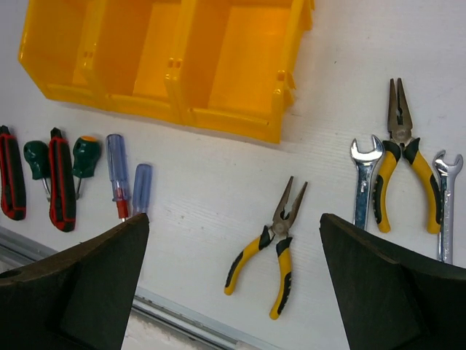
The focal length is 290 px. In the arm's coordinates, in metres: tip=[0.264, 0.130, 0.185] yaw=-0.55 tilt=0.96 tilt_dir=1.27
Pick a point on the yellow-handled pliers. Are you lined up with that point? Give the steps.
Yellow-handled pliers: pixel (284, 222)
Going straight down, the gripper lands at: (289, 208)
Error right in the image ≈ -0.005 m
Error up in the image ≈ -0.015 m
Image right, in the arm's axes = (cos(yaw), sin(yaw)) = (cos(-0.55), sin(-0.55)) = (0.853, -0.523)
Image up, in the arm's axes = (-sin(yaw), cos(yaw)) = (0.523, 0.853)
Move = error right * image right + error up * image up = -0.005 * (0.853, -0.523) + (-0.015) * (0.523, 0.853) = (-0.012, -0.010) m
Target = tip + move = (0.264, 0.130) + (-0.012, -0.010) = (0.252, 0.120) m
Distance to move = sqrt((-0.012)^2 + (-0.010)^2) = 0.016 m
Lined up (within 0.02 m)? 0.016 < 0.02, so yes
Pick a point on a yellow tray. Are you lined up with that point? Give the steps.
Yellow tray: pixel (199, 63)
Going straight down, the gripper lands at: (289, 208)
Error right in the image ≈ -0.089 m
Error up in the image ≈ 0.165 m
Image right, in the arm's axes = (cos(yaw), sin(yaw)) = (cos(-0.55), sin(-0.55)) = (0.853, -0.523)
Image up, in the arm's axes = (-sin(yaw), cos(yaw)) = (0.523, 0.853)
Move = error right * image right + error up * image up = -0.089 * (0.853, -0.523) + 0.165 * (0.523, 0.853) = (0.010, 0.187) m
Target = tip + move = (0.264, 0.130) + (0.010, 0.187) = (0.274, 0.317) m
Distance to move = sqrt(0.010^2 + 0.187^2) = 0.187 m
Lined up (within 0.02 m)? 0.187 >= 0.02, so no
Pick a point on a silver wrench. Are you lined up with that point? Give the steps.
Silver wrench: pixel (447, 171)
Going straight down, the gripper lands at: (289, 208)
Error right in the image ≈ 0.159 m
Error up in the image ≈ 0.037 m
Image right, in the arm's axes = (cos(yaw), sin(yaw)) = (cos(-0.55), sin(-0.55)) = (0.853, -0.523)
Image up, in the arm's axes = (-sin(yaw), cos(yaw)) = (0.523, 0.853)
Move = error right * image right + error up * image up = 0.159 * (0.853, -0.523) + 0.037 * (0.523, 0.853) = (0.155, -0.052) m
Target = tip + move = (0.264, 0.130) + (0.155, -0.052) = (0.419, 0.078) m
Distance to move = sqrt(0.155^2 + (-0.052)^2) = 0.163 m
Lined up (within 0.02 m)? 0.163 >= 0.02, so no
